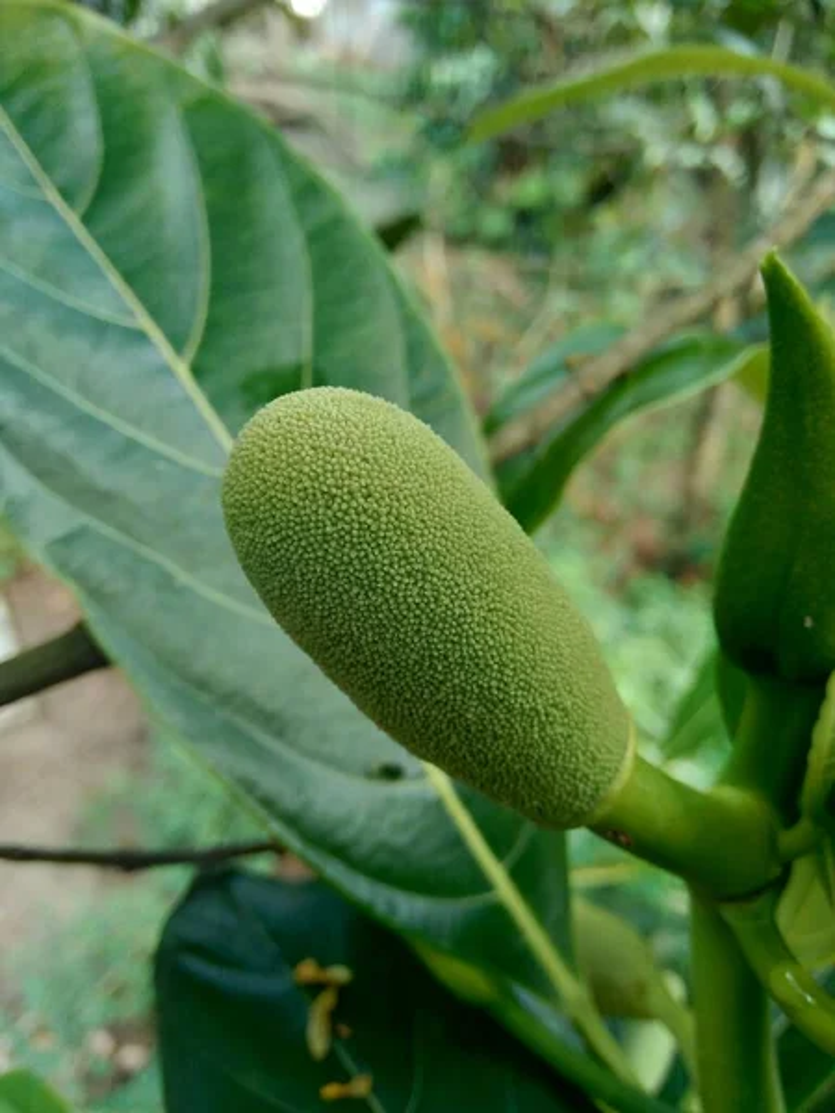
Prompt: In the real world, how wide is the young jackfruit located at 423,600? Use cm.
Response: Something like 3.0 cm.

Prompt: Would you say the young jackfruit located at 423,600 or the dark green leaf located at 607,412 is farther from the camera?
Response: The dark green leaf is deeper.

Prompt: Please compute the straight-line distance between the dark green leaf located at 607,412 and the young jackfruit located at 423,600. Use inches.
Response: I'd say 5.3 in.

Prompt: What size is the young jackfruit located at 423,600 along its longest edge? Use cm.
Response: 6.6 cm, roughly.

